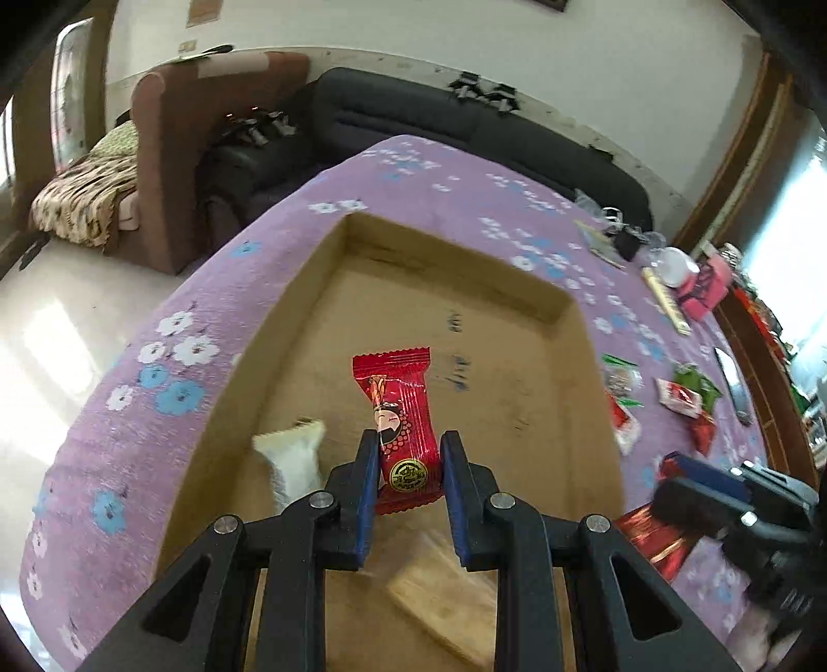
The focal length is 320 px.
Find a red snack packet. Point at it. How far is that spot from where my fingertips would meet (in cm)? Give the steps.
Where the fingertips would meet: pixel (408, 438), depth ≈ 13.1 cm
Red snack packet: pixel (392, 379), depth ≈ 12.5 cm
Ahead = object depth − fingertip depth = 12.5 − 13.1 = -0.6 cm
Right of the fingertips ≈ -0.6 cm
Down from the fingertips ≈ -2.6 cm
Distance = √(ahead² + right² + down²) = √((-0.6)² + (-0.6)² + (-2.6)²) = 2.7 cm
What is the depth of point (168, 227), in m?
0.879
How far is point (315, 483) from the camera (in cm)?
12.1
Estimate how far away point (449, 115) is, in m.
1.079
